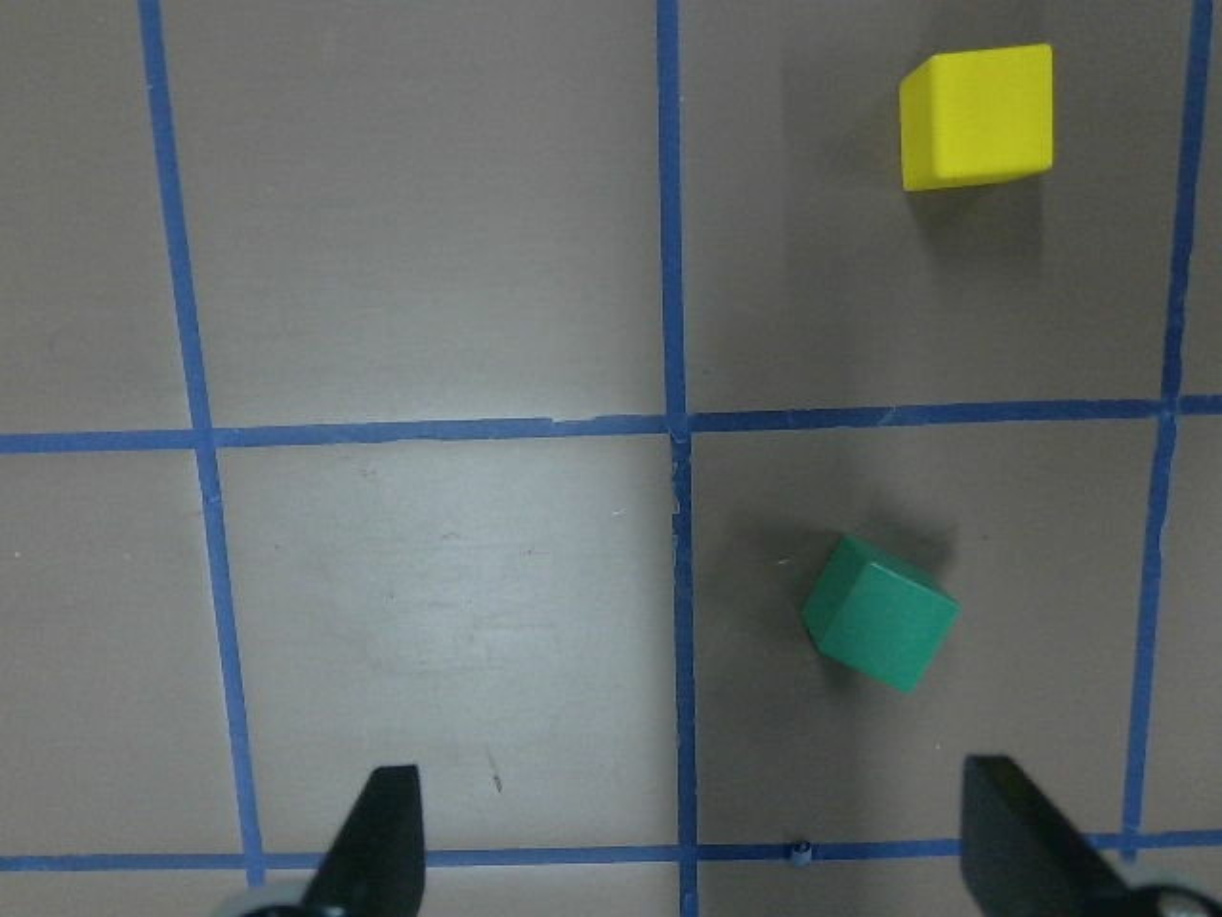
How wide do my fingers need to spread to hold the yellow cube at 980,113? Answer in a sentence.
The true width of the yellow cube at 980,113 is 6.3 cm.
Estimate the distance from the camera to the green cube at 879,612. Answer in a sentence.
The green cube at 879,612 appears at a camera distance of 40.7 cm.
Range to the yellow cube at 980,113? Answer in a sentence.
The yellow cube at 980,113 is at a depth of 36.6 cm.
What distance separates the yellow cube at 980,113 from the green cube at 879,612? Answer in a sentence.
The distance of the yellow cube at 980,113 from the green cube at 879,612 is about 21.9 cm.
